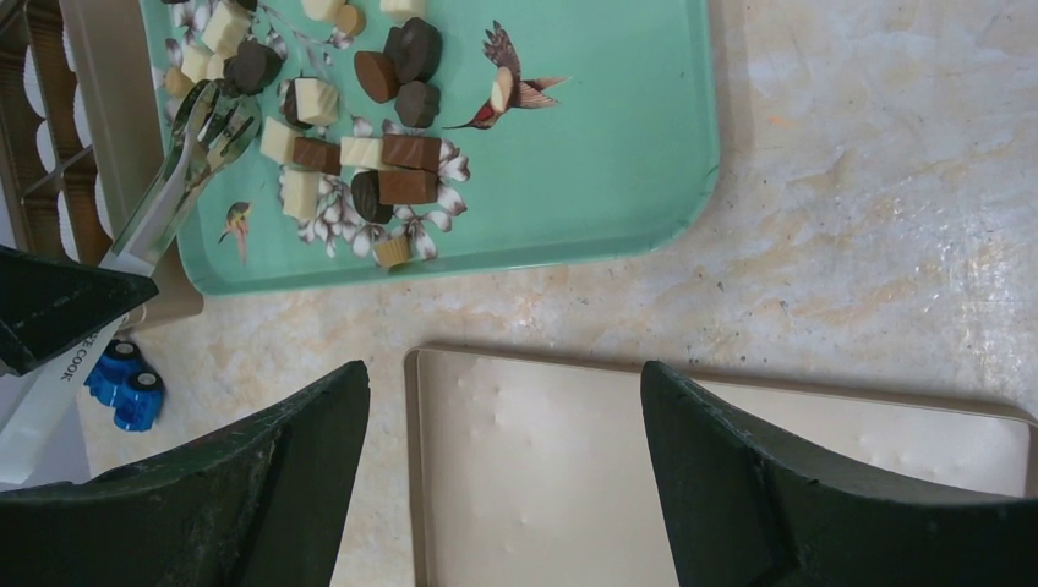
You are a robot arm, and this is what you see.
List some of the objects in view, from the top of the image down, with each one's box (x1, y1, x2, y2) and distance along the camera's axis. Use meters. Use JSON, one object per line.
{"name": "green tray", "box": [140, 0, 720, 295], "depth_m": 0.272}
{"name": "dark chocolate candy", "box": [394, 17, 442, 84], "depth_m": 0.307}
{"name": "dark chocolate candy", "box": [225, 40, 283, 95], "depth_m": 0.377}
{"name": "white chocolate candy", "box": [181, 44, 213, 83], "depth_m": 0.415}
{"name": "brown chocolate candy", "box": [355, 51, 399, 104], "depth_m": 0.321}
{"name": "white chocolate candy", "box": [294, 78, 339, 126], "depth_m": 0.342}
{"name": "brown chocolate candy", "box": [394, 81, 441, 128], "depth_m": 0.312}
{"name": "white chocolate candy", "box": [261, 116, 302, 165], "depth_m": 0.374}
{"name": "brown chocolate candy", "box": [382, 135, 442, 172], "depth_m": 0.322}
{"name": "brown chocolate candy", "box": [293, 137, 342, 176], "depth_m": 0.364}
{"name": "white chocolate candy", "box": [340, 137, 393, 170], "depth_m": 0.339}
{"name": "white chocolate candy", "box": [282, 169, 321, 221], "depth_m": 0.376}
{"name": "brown chocolate candy", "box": [378, 170, 438, 205], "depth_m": 0.327}
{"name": "dark chocolate candy", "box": [350, 171, 394, 224], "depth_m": 0.345}
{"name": "blue toy car", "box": [86, 340, 164, 432], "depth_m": 0.524}
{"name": "beige tray", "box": [404, 347, 1038, 587], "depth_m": 0.330}

